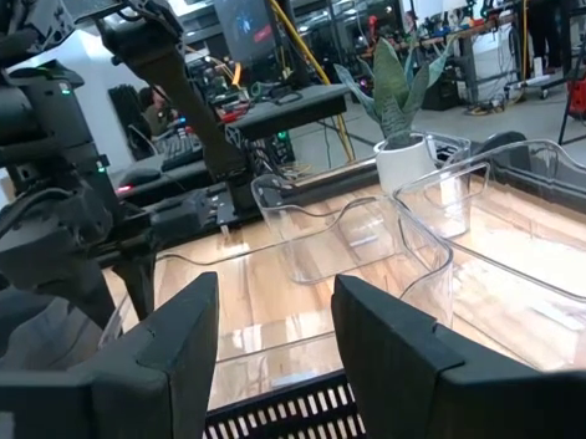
the black basket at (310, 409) above/below tool axis (wrist cam) ... down by 15.4 cm
left/right shift for the black basket ... right by 3.4 cm
jaw tips to the black basket forward along the approach axis ... 10.5 cm
